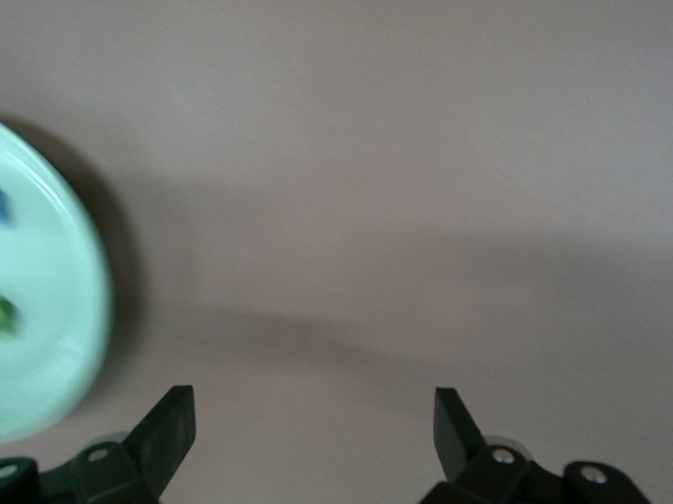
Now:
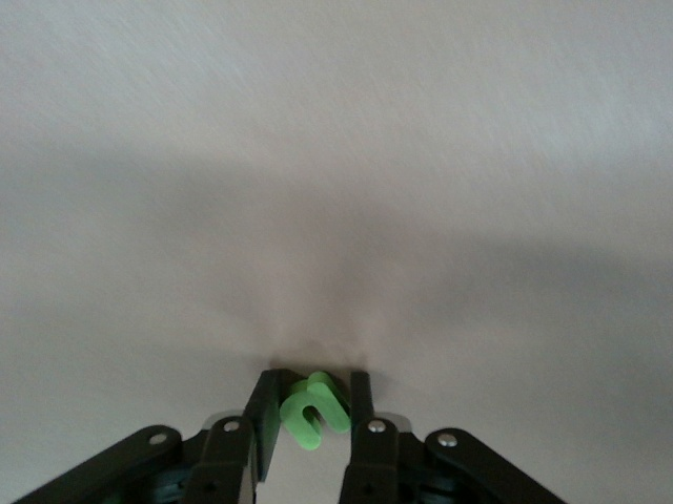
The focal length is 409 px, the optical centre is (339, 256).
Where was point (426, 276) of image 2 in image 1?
[583, 447]
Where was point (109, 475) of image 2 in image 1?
on the gripper
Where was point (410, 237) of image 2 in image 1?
[572, 426]
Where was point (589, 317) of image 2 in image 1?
out of view
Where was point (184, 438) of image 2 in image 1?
on the gripper
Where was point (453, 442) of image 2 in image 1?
on the gripper
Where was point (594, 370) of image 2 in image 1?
out of view
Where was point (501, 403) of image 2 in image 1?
out of view
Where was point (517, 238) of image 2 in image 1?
[642, 424]
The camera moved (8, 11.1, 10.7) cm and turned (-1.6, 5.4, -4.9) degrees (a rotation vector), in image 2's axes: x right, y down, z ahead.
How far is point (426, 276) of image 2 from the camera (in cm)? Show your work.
In image 1: (583, 447)
Lens distortion: small
Corrected for the turn = (583, 447) rotated by (1.6, -5.4, 4.9) degrees = (515, 442)
Shift in y = 442 − 276 = 166 px
Pixels from centre = 442 − 256 = 186 px
Depth = (focal length × move down − pixels from centre × move ahead) ÷ shift = (409 × 11.1 − 186 × 10.7) ÷ 166 = (4539.9 − 1990.2) ÷ 166 = 2549.7 ÷ 166 = 15.4 cm
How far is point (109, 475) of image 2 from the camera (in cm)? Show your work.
In image 1: it moves with the camera, so can't triangulate
Depth by eye ≈ 9.5 cm
